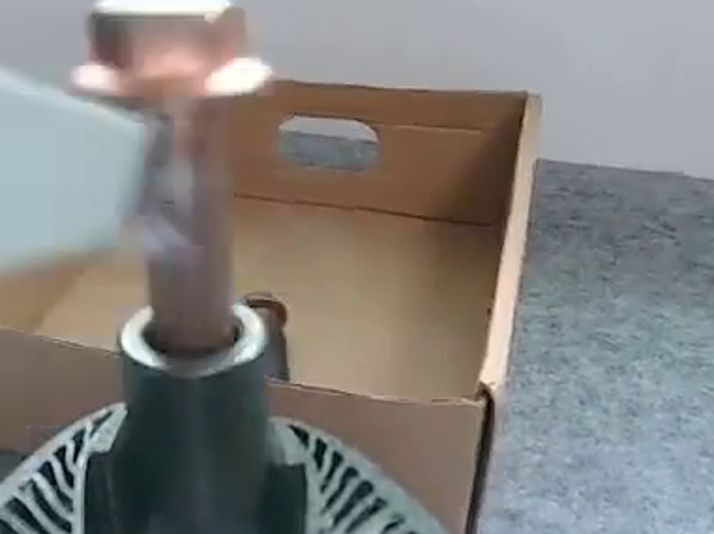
Tell me how far into the scene the dark sleeve @ (192, 388) sits, measured from the camera. Report lengths in mm. Leave out the unit.
95

Is the spot at pixel (531, 287) set back farther from the camera than the spot at pixel (259, 10)? Return a boolean.
False

How far is the spot at pixel (484, 474) from me, looking through this camera? Report lengths in mm. Leave out the unit.
230

Say whether the spot at pixel (15, 439) is located less than 100 millimeters from the camera that shot this. Return a boolean.
False

